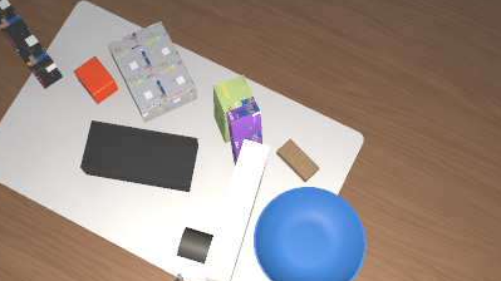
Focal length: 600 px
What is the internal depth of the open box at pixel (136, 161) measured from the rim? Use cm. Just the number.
4.0

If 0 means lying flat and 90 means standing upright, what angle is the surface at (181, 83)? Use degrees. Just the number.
0

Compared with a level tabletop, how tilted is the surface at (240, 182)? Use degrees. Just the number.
0

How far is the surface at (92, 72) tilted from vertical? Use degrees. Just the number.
90

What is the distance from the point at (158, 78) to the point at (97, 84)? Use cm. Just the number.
10.0

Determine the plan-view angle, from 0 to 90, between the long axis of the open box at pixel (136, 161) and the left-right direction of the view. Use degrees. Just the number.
9

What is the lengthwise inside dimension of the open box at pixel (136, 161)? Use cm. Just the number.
16.6

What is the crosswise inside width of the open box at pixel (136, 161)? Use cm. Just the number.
7.5

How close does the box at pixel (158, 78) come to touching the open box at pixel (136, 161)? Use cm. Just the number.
2.4

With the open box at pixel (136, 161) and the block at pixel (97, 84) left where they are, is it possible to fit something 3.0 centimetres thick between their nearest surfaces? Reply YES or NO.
YES

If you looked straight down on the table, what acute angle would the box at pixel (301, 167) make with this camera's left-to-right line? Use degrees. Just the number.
46

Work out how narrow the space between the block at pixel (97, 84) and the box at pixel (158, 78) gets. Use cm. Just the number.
1.4

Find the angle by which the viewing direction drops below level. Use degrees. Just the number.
71

